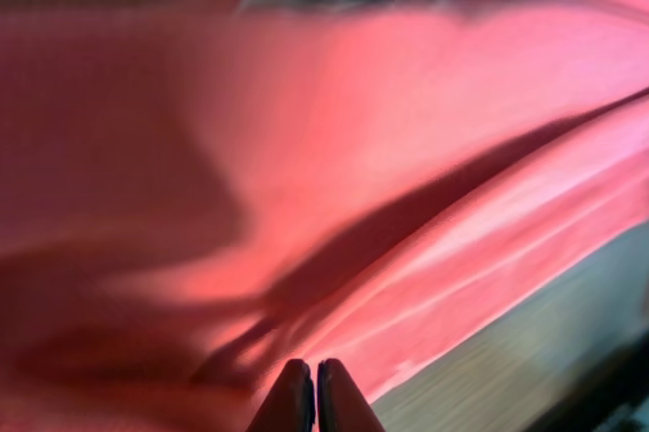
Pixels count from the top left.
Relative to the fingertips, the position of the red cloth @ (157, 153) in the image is higher.
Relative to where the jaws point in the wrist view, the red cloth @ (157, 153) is 0.044 m up.
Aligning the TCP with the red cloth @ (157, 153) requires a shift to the left.
